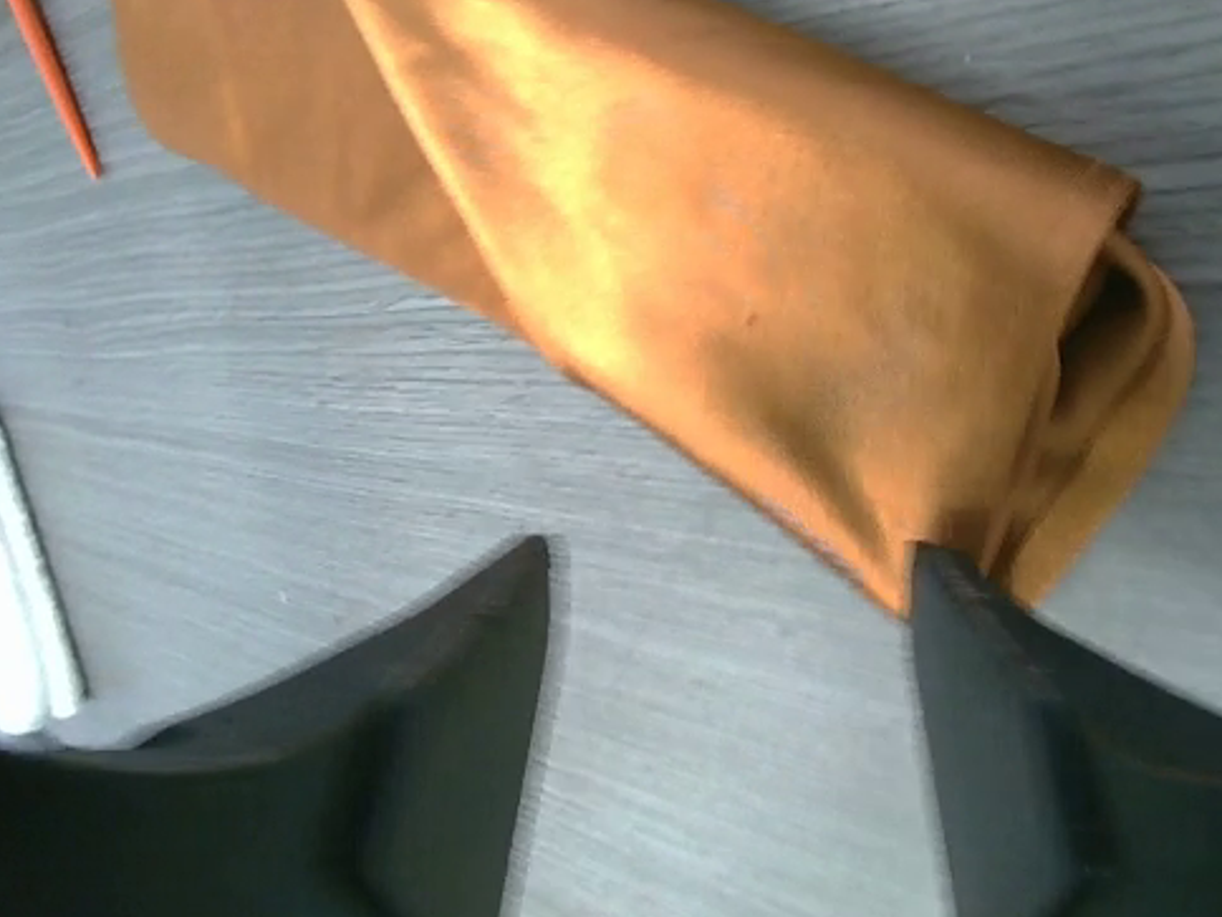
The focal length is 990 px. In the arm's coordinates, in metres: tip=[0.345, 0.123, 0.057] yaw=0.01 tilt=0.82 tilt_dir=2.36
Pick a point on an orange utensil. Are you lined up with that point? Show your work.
Orange utensil: at (44, 49)
Where the gripper would land if it went straight down: (813, 517)
Offset right in the picture ~ -0.316 m
Offset up in the picture ~ 0.084 m
Picture right, in the arm's axes = (cos(yaw), sin(yaw)) = (cos(0.01), sin(0.01)) = (1.000, 0.010)
Picture up, in the arm's axes = (-sin(yaw), cos(yaw)) = (-0.010, 1.000)
Move = offset right * picture right + offset up * picture up = -0.316 * (1.000, 0.010) + 0.084 * (-0.010, 1.000) = (-0.317, 0.081) m
Target = tip + move = (0.345, 0.123) + (-0.317, 0.081) = (0.028, 0.204) m
Distance to move = sqrt((-0.317)**2 + 0.081**2) = 0.327 m
Lined up (within 0.02 m)? 0.327 >= 0.02, so no
